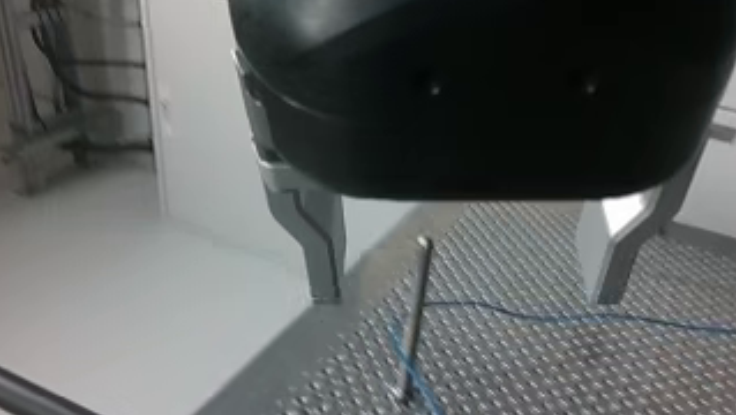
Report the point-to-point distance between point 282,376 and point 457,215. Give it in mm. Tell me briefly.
The distance of point 282,376 from point 457,215 is about 352 millimeters.
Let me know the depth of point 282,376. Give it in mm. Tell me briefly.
Looking through the camera, point 282,376 is about 587 millimeters away.
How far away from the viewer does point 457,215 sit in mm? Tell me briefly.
The picture puts point 457,215 at a depth of 857 millimeters.
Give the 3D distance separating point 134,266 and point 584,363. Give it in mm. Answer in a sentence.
The vector from point 134,266 to point 584,363 has a length of 1480 millimeters.
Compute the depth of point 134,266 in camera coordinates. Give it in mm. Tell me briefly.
From the lens, point 134,266 is about 1871 millimeters away.
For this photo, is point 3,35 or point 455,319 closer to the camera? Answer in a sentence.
Looking at point 3,35 and point 455,319, the camera sits closer to point 455,319.
